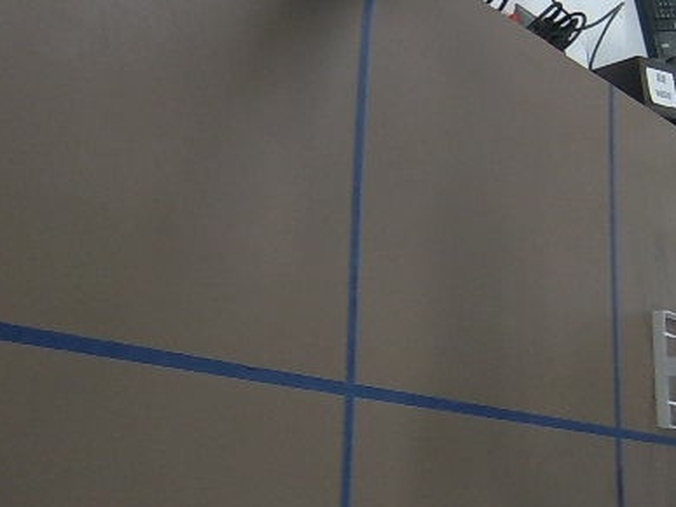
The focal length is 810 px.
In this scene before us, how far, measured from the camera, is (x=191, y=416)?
520mm

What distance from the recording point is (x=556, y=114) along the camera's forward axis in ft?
2.906

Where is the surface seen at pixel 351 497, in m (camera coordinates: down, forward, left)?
(0.180, 0.608, -0.010)

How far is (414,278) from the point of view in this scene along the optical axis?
2.264 ft

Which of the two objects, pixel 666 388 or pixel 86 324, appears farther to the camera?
pixel 666 388

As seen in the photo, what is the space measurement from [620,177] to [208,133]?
0.578 m

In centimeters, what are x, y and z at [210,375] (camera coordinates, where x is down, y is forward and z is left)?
(8.1, 53.4, 8.4)

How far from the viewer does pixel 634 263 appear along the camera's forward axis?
958 millimetres

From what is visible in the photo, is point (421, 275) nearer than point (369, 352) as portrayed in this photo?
No

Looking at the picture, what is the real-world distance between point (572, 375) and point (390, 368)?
0.264 metres

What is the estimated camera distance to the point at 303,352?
0.594 meters

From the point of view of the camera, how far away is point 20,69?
469 millimetres

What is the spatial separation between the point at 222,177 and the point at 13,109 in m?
0.153

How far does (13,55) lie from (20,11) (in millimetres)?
29

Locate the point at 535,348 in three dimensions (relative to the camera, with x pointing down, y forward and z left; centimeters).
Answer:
(9.1, 80.0, -18.8)

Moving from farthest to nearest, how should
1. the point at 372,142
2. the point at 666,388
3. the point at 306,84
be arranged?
the point at 666,388 → the point at 372,142 → the point at 306,84

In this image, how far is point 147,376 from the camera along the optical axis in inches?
19.76

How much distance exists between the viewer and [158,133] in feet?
1.740

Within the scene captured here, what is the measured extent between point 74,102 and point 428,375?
0.364 m

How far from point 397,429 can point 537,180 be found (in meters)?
0.323

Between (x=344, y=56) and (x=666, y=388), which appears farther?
(x=666, y=388)

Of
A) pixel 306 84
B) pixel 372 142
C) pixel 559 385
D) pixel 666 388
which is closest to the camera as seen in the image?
pixel 306 84

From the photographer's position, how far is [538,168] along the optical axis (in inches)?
33.33
